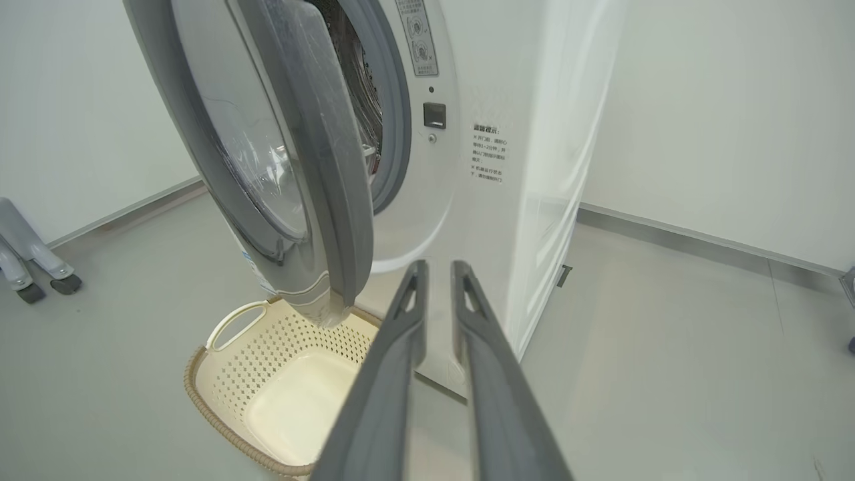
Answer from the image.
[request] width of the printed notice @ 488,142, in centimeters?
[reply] My estimate is 2.9 centimeters.
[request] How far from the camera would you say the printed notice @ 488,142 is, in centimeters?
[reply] The camera is 27.1 centimeters from the printed notice @ 488,142.
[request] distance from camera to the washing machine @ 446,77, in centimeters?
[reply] That's 26.6 centimeters.
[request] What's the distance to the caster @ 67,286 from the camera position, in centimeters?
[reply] The camera is 77.7 centimeters from the caster @ 67,286.
